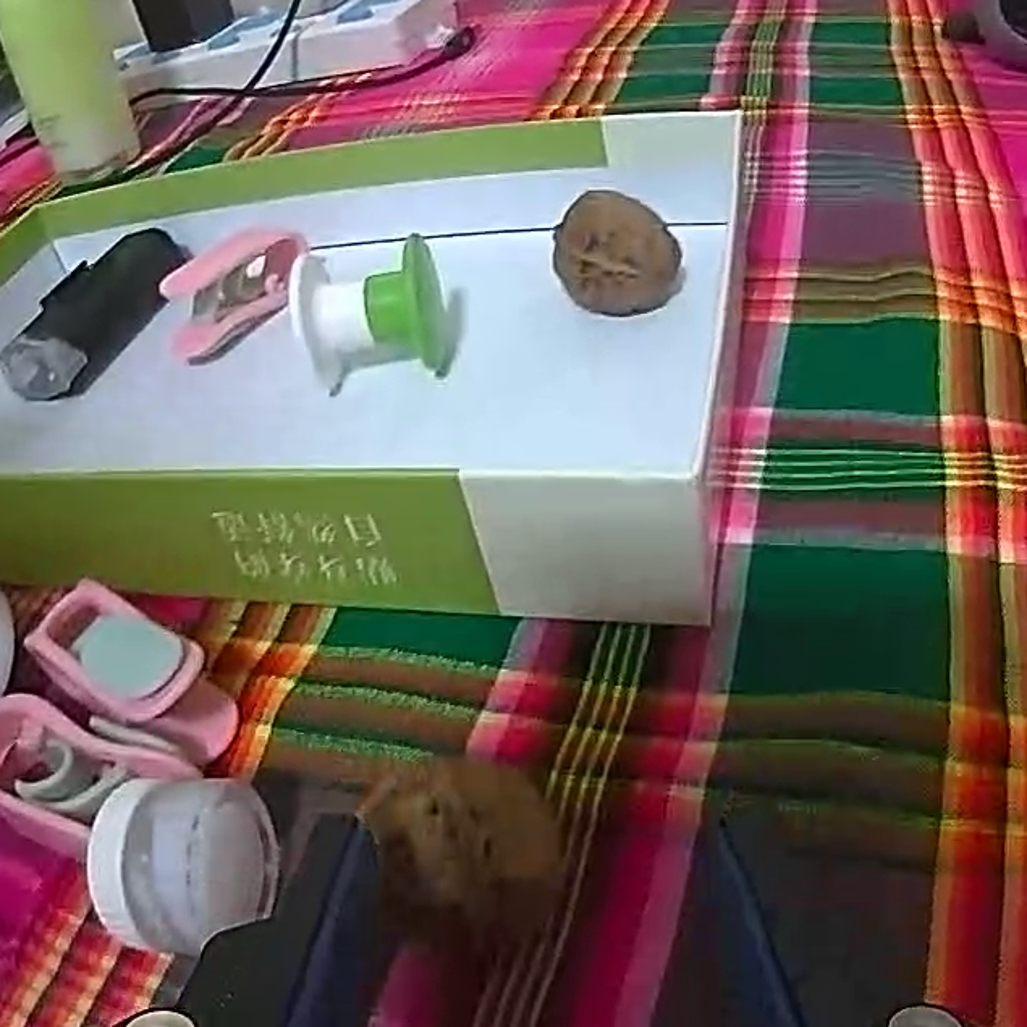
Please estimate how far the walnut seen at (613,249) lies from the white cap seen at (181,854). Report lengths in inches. 6.5 inches.
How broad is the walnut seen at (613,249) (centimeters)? 3.0 centimeters.
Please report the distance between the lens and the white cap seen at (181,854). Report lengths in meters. 0.130 meters.
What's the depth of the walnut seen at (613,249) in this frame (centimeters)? 22.4 centimeters.
